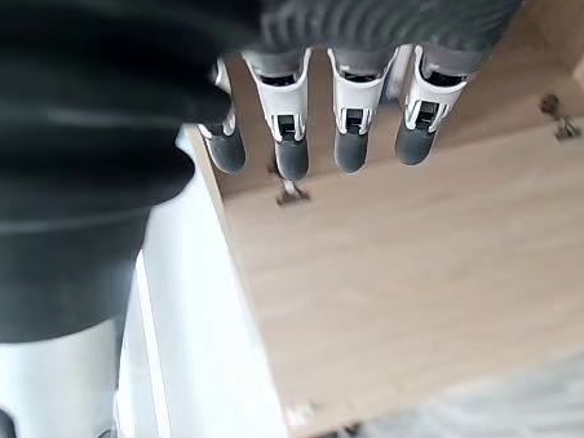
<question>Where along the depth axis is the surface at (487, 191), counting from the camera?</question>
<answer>31.1 inches</answer>
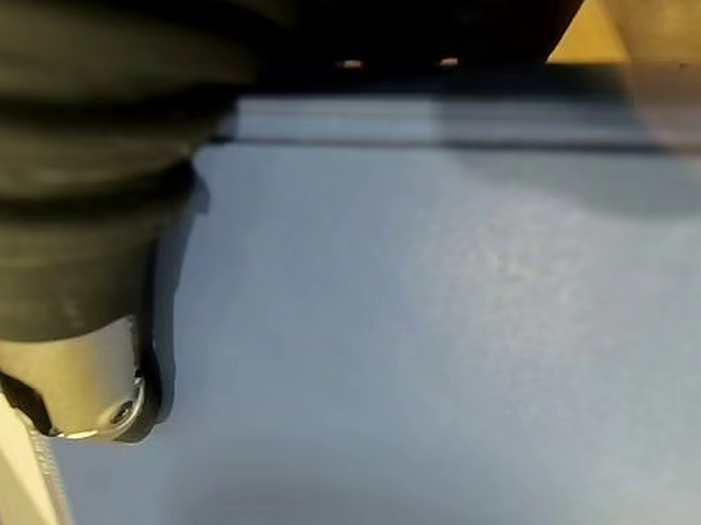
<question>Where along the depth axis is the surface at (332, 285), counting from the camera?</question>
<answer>2.8 inches</answer>
